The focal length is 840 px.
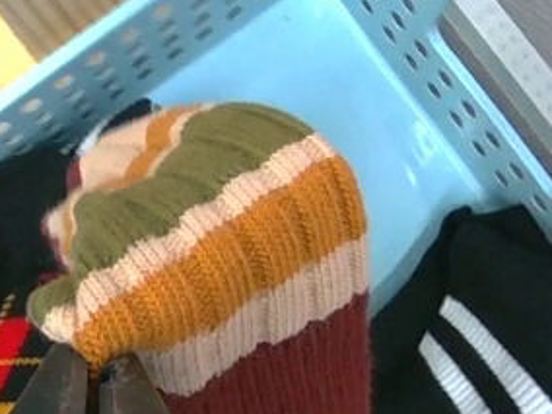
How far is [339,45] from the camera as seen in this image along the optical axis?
0.38 m

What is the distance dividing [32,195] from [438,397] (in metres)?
0.17

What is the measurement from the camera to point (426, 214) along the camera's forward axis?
374 mm

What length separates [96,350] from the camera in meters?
0.13

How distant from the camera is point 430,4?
1.038 feet

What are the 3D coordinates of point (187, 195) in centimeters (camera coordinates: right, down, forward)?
(-1.6, -0.2, 14.8)

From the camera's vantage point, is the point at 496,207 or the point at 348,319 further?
the point at 496,207

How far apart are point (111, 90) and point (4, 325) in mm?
105

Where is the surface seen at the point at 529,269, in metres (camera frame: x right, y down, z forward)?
(0.089, 0.023, 0.327)

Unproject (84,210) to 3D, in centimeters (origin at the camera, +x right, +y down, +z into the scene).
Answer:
(-3.5, 0.1, 15.2)

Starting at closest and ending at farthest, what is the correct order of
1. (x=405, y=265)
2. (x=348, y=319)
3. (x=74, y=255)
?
1. (x=74, y=255)
2. (x=348, y=319)
3. (x=405, y=265)

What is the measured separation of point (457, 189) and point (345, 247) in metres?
0.22

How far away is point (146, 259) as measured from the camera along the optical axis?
0.449 ft

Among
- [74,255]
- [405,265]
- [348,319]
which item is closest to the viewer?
[74,255]

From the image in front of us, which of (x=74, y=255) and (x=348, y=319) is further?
(x=348, y=319)

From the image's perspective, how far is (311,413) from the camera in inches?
6.74

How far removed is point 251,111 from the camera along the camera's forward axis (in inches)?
6.52

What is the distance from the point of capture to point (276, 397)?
0.534 ft

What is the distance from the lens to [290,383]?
165 millimetres

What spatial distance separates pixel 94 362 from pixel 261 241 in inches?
1.49

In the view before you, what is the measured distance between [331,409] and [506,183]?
201 mm

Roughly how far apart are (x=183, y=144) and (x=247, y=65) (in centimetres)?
22.1
